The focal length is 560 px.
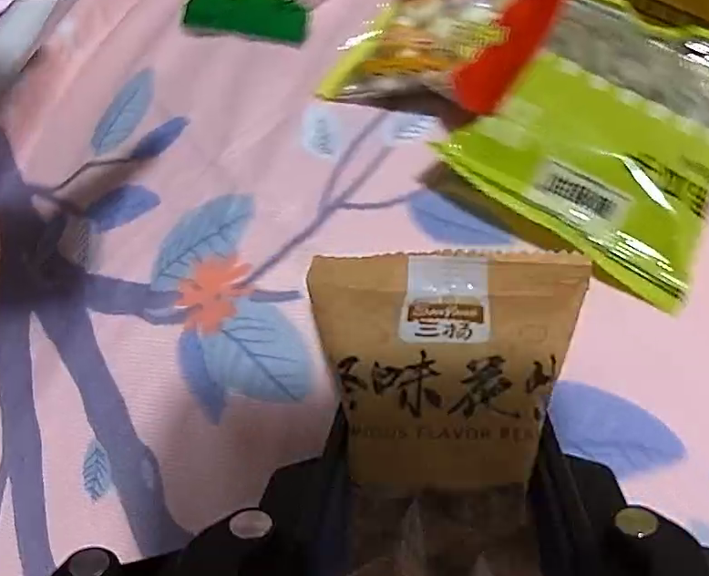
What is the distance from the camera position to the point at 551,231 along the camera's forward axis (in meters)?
0.143

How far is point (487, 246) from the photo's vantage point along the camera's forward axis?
0.153 m

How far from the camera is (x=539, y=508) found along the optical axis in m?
0.088

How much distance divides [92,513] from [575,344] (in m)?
0.149

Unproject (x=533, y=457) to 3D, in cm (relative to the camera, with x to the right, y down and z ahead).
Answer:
(3.2, 3.1, 9.5)

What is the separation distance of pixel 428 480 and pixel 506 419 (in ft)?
0.068

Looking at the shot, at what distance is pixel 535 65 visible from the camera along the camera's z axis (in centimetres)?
14.9

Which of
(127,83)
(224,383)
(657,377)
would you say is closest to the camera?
(657,377)

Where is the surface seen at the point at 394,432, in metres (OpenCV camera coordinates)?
(0.007, 0.026, 0.098)

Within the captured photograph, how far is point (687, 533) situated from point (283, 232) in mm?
138

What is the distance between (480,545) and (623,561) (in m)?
0.037

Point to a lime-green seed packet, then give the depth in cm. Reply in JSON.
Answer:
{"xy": [598, 155], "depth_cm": 13.9}

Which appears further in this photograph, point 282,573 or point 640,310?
point 640,310

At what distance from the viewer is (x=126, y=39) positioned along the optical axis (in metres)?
0.252

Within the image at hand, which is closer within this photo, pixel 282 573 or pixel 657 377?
pixel 282 573

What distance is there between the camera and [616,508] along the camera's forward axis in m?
0.077

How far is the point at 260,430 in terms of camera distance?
147 mm

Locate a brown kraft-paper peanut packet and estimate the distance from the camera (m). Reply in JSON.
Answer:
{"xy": [447, 355], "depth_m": 0.090}

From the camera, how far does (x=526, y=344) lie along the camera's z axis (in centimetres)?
8.8
